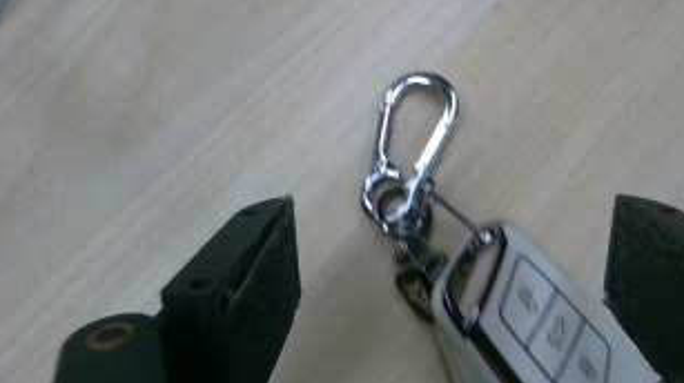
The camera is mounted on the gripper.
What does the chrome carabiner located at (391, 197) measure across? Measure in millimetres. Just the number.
19

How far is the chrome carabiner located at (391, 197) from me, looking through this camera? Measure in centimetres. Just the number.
14.3

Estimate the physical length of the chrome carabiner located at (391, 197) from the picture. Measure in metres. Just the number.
0.051

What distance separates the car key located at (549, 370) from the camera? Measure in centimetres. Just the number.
11.2

